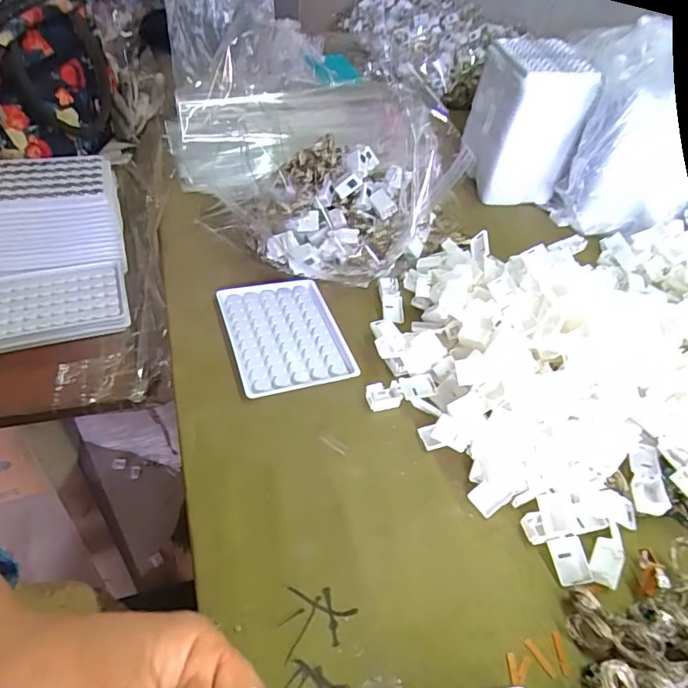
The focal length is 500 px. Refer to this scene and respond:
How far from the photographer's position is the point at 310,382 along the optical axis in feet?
1.31

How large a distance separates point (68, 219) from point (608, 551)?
527 mm

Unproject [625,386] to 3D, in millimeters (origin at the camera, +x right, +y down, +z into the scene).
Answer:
(209, 32, 371)

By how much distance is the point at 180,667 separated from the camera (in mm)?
203

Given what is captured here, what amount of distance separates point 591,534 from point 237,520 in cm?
23.1

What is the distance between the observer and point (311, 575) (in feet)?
0.97

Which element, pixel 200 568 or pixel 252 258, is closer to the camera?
pixel 200 568

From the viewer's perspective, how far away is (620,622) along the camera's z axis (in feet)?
0.92

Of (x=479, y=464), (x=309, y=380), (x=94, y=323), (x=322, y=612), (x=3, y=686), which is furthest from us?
(x=94, y=323)

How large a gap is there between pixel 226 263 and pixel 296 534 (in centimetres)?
28.1

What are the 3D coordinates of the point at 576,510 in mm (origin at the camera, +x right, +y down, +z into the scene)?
(156, 112, 336)

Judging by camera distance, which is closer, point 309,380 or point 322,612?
point 322,612

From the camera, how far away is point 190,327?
44.5 cm

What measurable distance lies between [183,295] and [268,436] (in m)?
0.18

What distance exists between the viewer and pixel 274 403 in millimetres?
386

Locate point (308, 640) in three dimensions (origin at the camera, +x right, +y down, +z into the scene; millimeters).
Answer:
(-19, 163, 275)

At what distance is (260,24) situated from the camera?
720mm

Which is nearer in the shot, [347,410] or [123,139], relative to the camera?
[347,410]

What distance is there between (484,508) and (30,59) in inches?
26.18

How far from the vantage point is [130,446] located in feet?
3.62

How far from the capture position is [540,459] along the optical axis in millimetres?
350

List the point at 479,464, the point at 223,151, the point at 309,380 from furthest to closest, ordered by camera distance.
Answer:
the point at 223,151
the point at 309,380
the point at 479,464

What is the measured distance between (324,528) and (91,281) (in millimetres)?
336
